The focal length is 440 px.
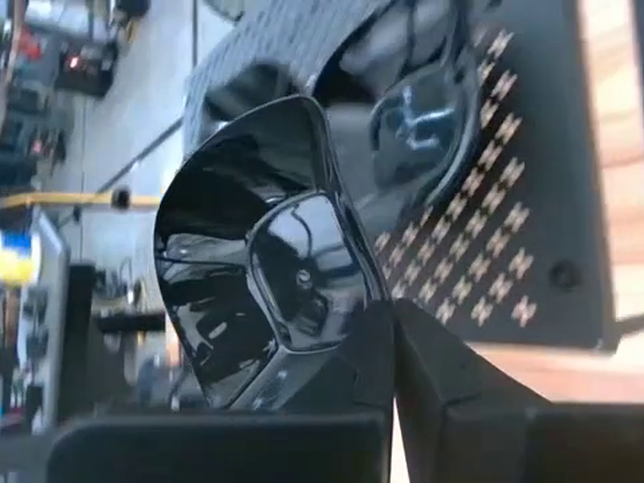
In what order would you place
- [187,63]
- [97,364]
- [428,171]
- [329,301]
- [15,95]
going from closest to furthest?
[329,301] < [428,171] < [97,364] < [187,63] < [15,95]

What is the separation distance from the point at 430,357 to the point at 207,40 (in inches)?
121.62

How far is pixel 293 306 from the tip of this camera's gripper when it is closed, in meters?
0.030

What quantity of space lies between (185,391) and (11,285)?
1.831 ft

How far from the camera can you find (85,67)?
4538 mm

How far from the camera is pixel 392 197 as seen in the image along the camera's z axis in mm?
175

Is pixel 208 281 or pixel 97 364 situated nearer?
pixel 208 281

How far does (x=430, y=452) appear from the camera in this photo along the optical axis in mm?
71

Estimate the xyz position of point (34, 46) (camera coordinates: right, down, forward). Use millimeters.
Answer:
(-2856, -1945, 4498)

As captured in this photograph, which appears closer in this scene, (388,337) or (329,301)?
(388,337)

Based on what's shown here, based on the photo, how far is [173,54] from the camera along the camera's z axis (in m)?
3.259

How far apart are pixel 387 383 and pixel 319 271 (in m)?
0.057

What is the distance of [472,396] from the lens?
0.197 feet

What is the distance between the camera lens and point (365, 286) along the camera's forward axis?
115 millimetres

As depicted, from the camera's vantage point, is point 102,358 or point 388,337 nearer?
point 388,337

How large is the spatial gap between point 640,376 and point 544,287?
0.143 m

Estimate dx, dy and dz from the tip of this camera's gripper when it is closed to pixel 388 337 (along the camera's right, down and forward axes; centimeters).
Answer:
(-0.5, -0.1, -2.7)

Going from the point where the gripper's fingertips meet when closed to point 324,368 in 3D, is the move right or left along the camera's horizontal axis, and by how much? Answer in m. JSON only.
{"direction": "left", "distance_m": 0.017}

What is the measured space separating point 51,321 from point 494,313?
3.030ft

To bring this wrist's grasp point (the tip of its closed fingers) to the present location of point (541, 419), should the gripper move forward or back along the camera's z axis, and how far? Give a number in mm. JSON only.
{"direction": "back", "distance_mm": 70}

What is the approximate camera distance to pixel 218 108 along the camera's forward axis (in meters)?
0.264

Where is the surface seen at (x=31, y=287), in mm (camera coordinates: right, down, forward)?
(-631, 101, 982)

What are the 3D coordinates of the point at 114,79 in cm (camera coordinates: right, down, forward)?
(-211.2, -165.6, 458.0)

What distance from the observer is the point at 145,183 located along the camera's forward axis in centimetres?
359.3

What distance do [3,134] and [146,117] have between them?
317.7 centimetres

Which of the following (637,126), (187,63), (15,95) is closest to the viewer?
(637,126)

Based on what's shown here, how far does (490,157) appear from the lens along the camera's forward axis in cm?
15.3
